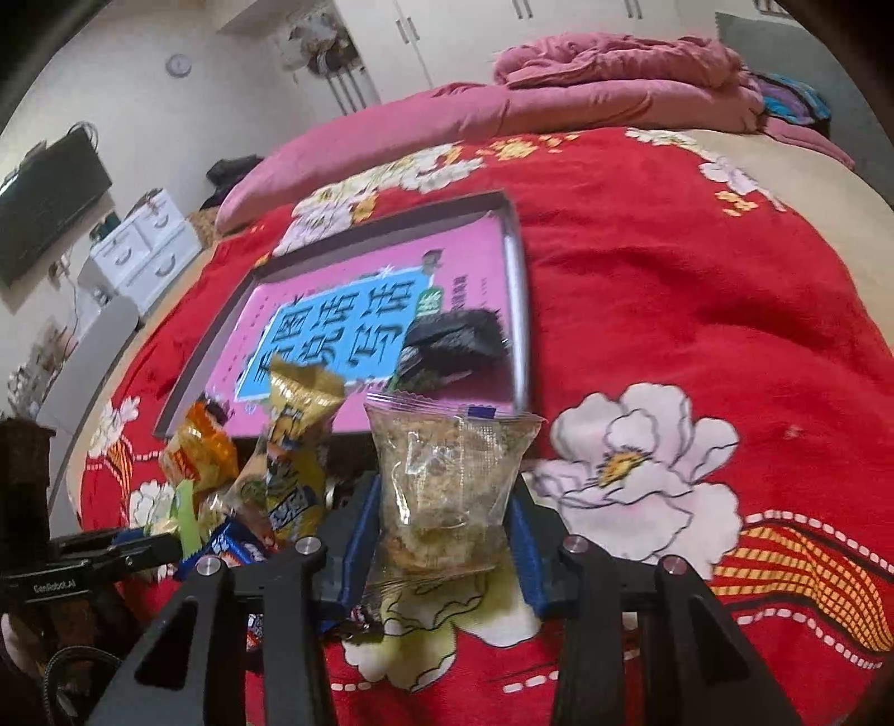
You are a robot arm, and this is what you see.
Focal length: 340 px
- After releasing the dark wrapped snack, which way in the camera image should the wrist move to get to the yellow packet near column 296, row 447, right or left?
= left
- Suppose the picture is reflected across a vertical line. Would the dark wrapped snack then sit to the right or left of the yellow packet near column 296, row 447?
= left
